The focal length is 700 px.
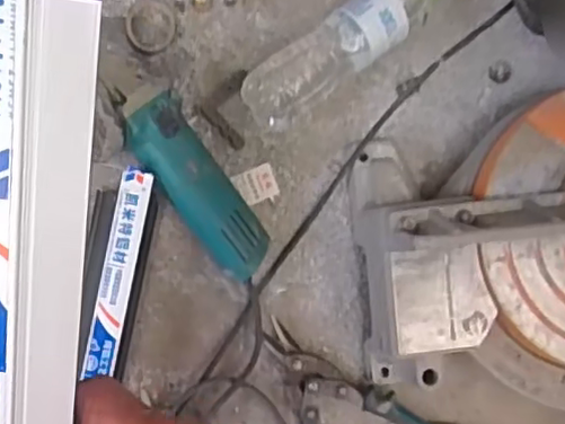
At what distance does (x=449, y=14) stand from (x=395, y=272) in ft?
0.91

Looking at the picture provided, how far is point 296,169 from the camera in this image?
0.74m

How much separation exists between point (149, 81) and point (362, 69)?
0.22m

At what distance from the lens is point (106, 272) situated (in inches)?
25.34

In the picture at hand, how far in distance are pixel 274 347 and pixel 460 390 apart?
19.8 cm

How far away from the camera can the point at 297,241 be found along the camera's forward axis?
73.8 centimetres

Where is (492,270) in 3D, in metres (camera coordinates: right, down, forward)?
(0.190, 0.057, 0.694)

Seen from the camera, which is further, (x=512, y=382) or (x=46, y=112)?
(x=512, y=382)

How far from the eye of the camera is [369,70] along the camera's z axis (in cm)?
75.4

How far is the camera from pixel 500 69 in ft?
2.55

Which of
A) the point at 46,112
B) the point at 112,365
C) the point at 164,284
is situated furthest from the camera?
the point at 164,284

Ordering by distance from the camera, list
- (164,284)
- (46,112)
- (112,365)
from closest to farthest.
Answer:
(46,112)
(112,365)
(164,284)

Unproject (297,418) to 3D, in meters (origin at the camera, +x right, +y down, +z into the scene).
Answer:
(0.015, 0.217, 0.723)

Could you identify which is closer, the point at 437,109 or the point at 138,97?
the point at 138,97

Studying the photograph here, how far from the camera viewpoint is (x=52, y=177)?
0.24m

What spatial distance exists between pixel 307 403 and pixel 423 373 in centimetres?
11.7

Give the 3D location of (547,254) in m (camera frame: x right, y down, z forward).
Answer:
(0.240, 0.043, 0.702)

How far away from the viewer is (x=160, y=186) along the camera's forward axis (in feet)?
2.20

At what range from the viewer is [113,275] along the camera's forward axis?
64.1cm

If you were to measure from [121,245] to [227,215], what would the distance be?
106mm

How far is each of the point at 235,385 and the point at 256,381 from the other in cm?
3.4

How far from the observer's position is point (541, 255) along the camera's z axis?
27.60 inches

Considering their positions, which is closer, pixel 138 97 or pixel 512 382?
pixel 138 97
